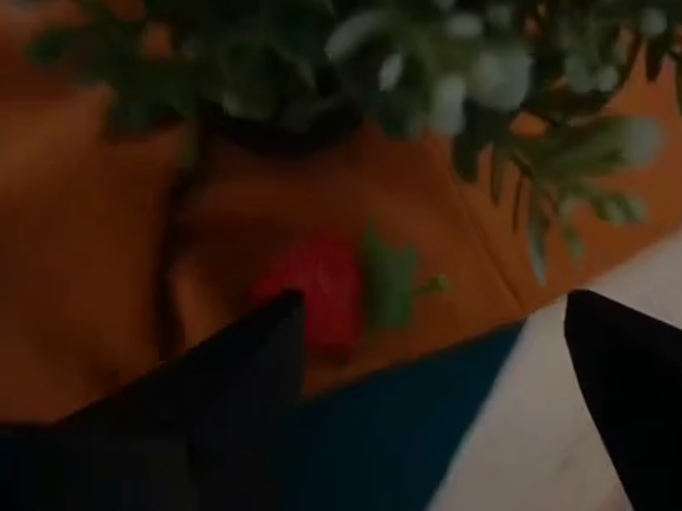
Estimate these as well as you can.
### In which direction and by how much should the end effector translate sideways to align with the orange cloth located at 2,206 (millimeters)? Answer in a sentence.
Seen from the wrist camera, the orange cloth located at 2,206 is offset from the fingertips by 101 mm left.

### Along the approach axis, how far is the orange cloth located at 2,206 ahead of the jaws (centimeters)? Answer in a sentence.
Along the tool axis, the orange cloth located at 2,206 sits beyond the tool tip by 2.3 cm.

